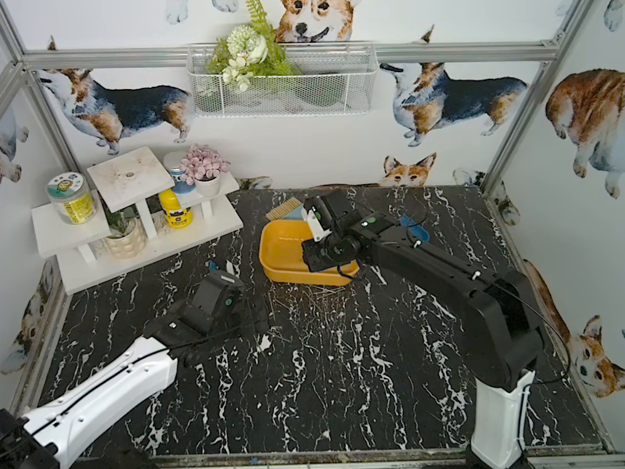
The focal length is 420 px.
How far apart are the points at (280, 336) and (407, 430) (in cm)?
31.2
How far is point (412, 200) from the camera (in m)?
1.230
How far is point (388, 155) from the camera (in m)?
1.207
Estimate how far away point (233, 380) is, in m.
0.888
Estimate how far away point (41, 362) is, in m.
0.941
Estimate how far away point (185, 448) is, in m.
0.806
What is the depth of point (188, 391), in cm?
87.8
